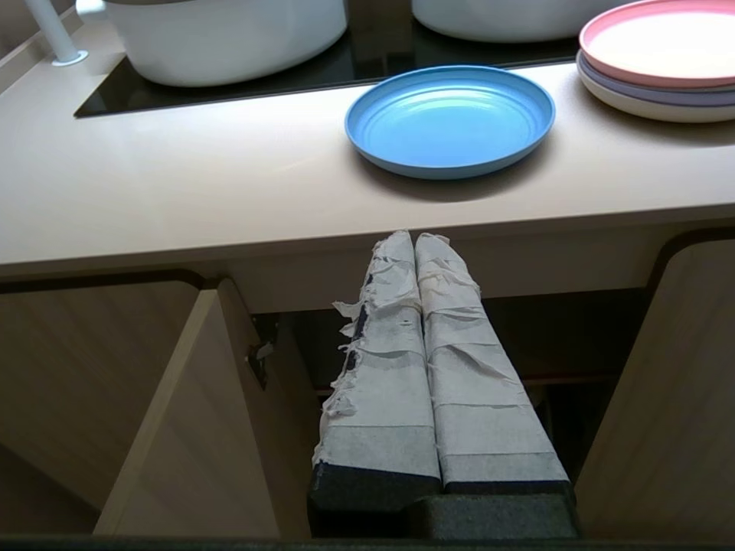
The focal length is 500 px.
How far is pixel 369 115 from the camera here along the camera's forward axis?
517 mm

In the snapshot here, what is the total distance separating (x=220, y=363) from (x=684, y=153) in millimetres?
442

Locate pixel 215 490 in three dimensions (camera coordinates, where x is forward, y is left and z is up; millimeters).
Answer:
(421, 130, -183)

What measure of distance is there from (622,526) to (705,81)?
0.82 m

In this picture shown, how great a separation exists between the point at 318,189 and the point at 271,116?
0.542ft

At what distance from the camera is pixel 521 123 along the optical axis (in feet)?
1.56

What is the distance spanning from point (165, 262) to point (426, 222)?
0.23 meters

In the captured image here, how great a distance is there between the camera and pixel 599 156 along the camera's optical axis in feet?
1.43

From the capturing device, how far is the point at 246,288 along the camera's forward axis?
463mm

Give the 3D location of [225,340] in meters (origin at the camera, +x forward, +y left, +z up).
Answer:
(0.440, 0.126, -0.057)

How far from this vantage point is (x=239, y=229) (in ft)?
1.41

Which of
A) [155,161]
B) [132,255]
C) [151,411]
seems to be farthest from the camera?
[155,161]

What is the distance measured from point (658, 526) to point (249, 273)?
0.91 meters

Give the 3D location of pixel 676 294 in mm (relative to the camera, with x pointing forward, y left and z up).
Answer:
(450, -283, -17)

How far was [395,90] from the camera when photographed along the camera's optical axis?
21.17 inches

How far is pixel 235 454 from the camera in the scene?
1.510 feet

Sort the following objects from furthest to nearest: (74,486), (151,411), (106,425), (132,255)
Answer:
(74,486), (106,425), (132,255), (151,411)

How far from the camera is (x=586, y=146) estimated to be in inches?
17.66

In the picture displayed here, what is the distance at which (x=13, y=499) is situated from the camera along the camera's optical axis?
2.537 feet

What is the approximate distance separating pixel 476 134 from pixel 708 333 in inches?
12.08

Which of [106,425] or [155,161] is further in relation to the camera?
[106,425]

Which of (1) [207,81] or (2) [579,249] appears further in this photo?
(1) [207,81]

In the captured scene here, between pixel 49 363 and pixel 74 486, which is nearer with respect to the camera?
pixel 49 363
